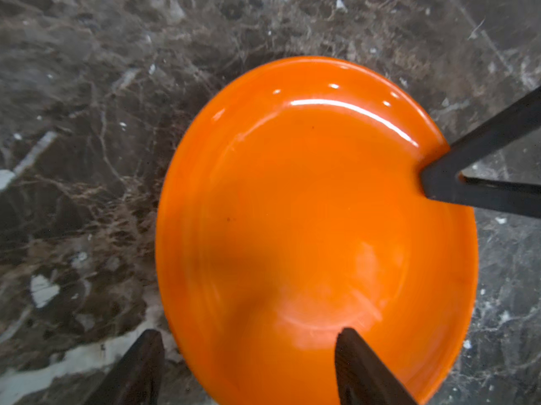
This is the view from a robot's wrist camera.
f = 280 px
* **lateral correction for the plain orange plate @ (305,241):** right
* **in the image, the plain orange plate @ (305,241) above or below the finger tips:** above
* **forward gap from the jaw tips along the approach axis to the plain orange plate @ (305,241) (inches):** 1.8
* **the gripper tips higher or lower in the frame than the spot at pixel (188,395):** higher
